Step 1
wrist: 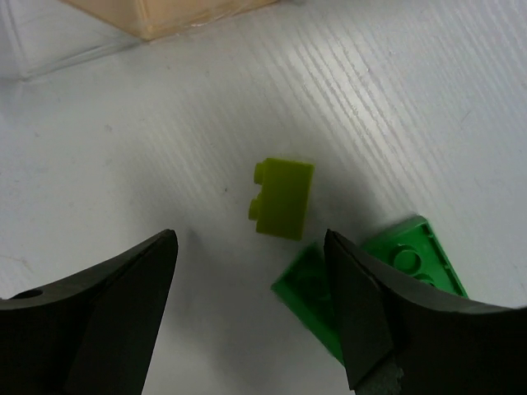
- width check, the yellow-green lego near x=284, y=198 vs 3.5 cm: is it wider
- no
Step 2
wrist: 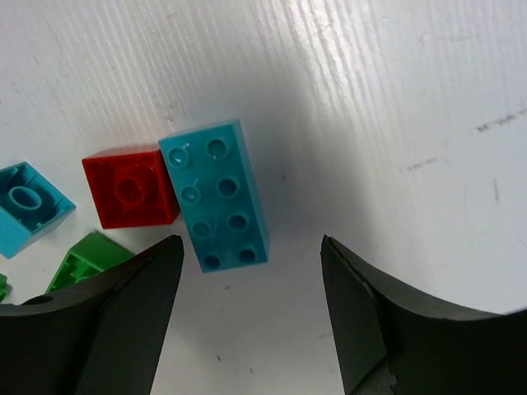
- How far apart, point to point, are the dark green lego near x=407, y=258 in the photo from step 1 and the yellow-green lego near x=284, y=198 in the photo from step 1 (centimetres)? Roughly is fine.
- 7 cm or so.
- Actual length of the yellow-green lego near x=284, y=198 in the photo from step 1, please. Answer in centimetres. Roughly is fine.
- around 3 cm
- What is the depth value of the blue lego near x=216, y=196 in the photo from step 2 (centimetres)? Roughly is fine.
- Approximately 13 cm.
